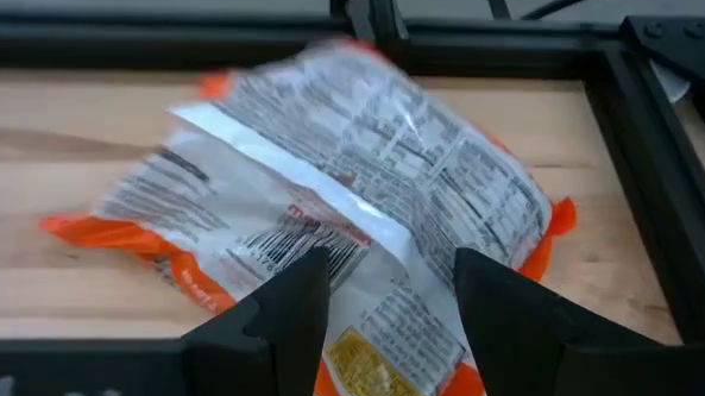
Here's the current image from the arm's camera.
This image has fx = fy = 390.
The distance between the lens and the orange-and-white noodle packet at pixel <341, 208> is 5 inches.
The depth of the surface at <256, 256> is 5 inches.
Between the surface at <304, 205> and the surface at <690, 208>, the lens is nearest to the surface at <304, 205>.
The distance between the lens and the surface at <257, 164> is 5 inches.
